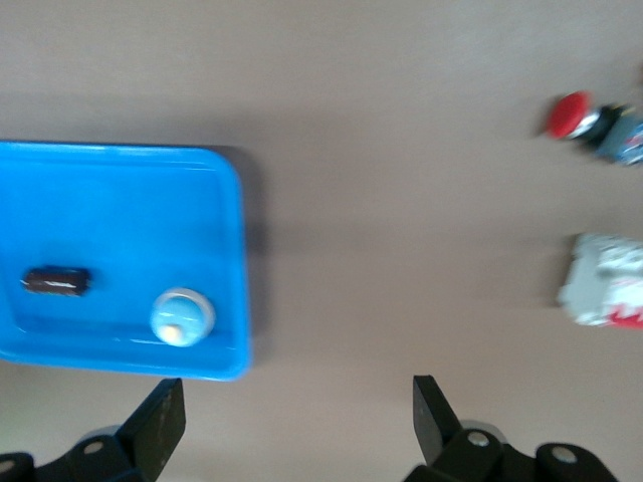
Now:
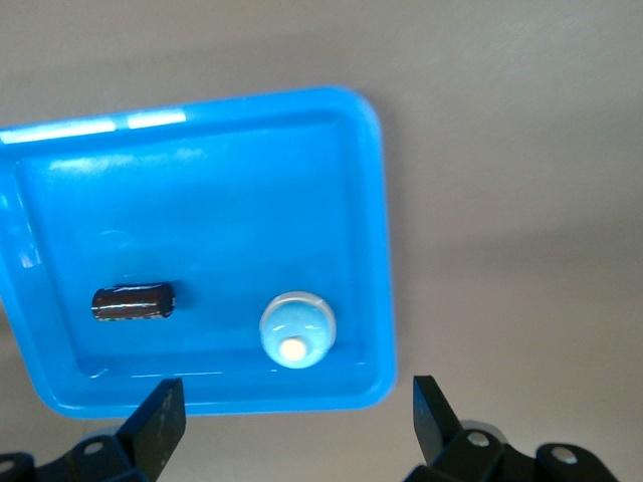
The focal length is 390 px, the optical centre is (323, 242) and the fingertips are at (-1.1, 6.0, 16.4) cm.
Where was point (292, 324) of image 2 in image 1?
[174, 315]
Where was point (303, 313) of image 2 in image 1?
[183, 308]
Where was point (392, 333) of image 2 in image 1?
[249, 330]
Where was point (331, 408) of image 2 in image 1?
[200, 378]
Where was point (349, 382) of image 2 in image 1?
[217, 360]
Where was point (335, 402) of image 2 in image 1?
[203, 374]
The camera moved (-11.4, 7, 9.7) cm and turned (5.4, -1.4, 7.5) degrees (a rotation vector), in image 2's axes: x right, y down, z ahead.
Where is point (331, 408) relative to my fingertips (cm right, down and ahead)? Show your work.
Match in image 1: (200, 378)
Lens distortion: small
With the camera's turn undone = (200, 378) rotated by (-5.4, 1.4, -7.5) degrees = (227, 435)
Parallax in x = 227 - 331 = -104 px
Pixels from centre = 227 - 323 = -96 px
Depth = (focal length * move right - pixels from centre * move ahead) / parallax = (390 * (-11.4) - (-96) * 9.7) / (-104) = (-4446 - (-931.2)) / (-104) = -3514.8 / (-104) = 33.8 cm
Right of the camera = (x - centre x) * depth / focal length = (331 - 323) * 33.8 / 390 = 0.7 cm
Down from the camera = (y - centre y) * depth / focal length = (408 - 242) * 33.8 / 390 = 14.4 cm
Offset = (right, down, depth) - fingertips = (0.7, 14.4, 33.8) - (-1.1, 6.0, 16.4) = (1.8, 8.4, 17.4) cm
Is that point where the fingertips would close? no
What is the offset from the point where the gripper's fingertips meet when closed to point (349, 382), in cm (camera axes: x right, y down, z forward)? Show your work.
Match in image 1: (217, 360)
Lens distortion: small
With the camera's turn undone = (217, 360) rotated by (-5.4, 1.4, -7.5) degrees = (243, 413)
Parallax in x = 243 - 349 = -106 px
Pixels from centre = 243 - 323 = -80 px
Depth = (focal length * move right - pixels from centre * move ahead) / parallax = (390 * (-11.4) - (-80) * 9.7) / (-106) = (-4446 - (-776)) / (-106) = -3670 / (-106) = 34.6 cm
Right of the camera = (x - centre x) * depth / focal length = (349 - 323) * 34.6 / 390 = 2.3 cm
Down from the camera = (y - centre y) * depth / focal length = (382 - 242) * 34.6 / 390 = 12.4 cm
Offset = (right, down, depth) - fingertips = (2.3, 12.4, 34.6) - (-1.1, 6.0, 16.4) = (3.4, 6.4, 18.2) cm
Is that point where the fingertips would close? no
